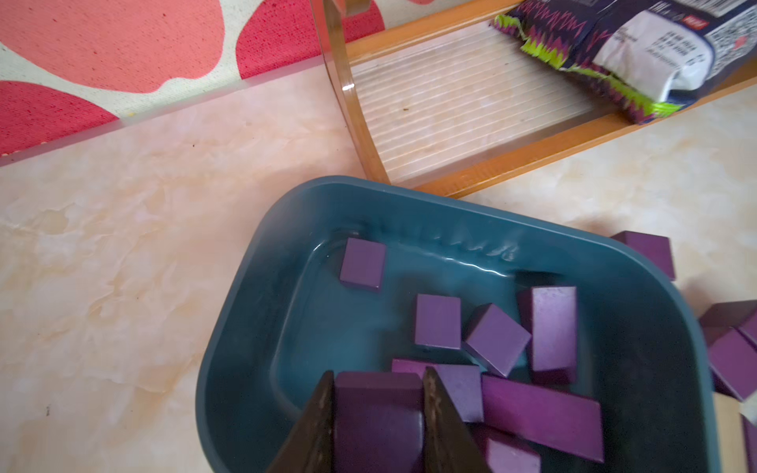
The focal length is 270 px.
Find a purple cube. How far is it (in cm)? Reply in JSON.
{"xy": [498, 339], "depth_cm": 16.8}
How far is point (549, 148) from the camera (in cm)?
21.5
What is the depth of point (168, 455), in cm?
18.5
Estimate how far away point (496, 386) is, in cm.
17.7
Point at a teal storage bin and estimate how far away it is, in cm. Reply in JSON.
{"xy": [298, 326], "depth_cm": 20.6}
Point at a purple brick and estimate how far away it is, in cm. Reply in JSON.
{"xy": [550, 418], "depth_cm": 16.2}
